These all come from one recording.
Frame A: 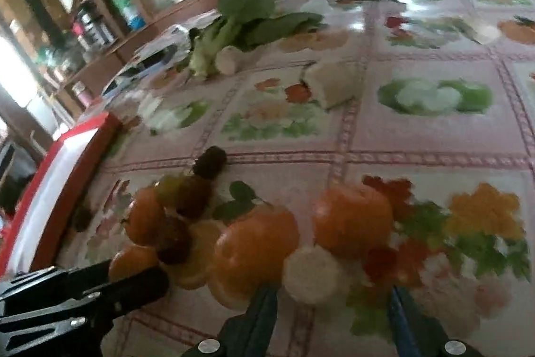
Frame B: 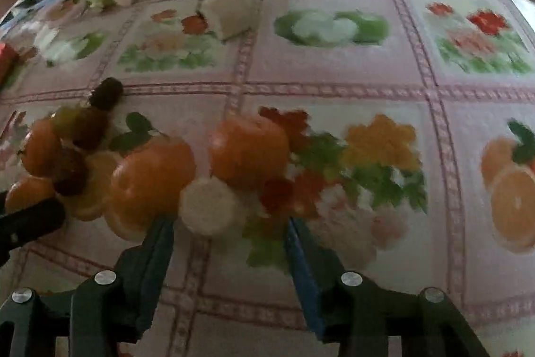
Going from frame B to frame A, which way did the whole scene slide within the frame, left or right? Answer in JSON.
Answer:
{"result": "right"}
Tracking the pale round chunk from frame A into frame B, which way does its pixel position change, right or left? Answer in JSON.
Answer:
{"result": "left"}
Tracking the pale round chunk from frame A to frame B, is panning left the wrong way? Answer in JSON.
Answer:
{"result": "no"}
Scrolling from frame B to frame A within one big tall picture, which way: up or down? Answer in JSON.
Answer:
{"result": "up"}
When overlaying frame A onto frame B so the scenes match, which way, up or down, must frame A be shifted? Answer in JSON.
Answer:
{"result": "up"}
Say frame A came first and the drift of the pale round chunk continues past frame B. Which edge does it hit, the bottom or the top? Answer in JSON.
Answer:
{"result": "the top"}
